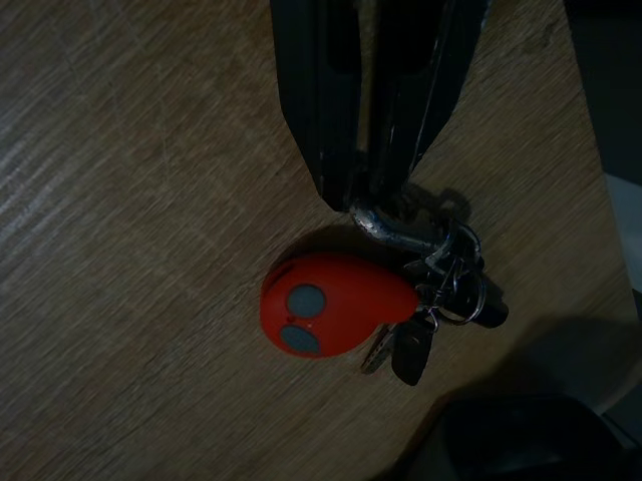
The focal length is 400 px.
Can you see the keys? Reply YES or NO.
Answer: YES
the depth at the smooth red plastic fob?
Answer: 0.122 m
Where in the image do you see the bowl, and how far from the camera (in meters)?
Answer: not in view
